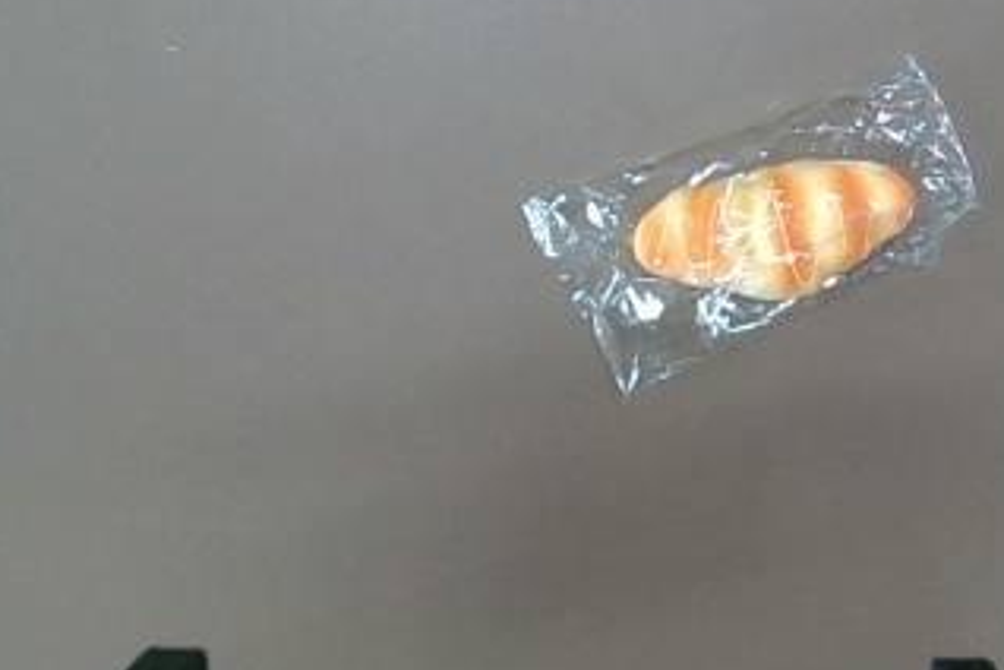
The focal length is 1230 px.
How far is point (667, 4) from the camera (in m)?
0.59
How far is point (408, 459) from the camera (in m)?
0.62
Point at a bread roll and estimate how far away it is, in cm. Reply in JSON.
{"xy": [765, 225], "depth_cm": 59.5}
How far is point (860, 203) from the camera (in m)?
0.59
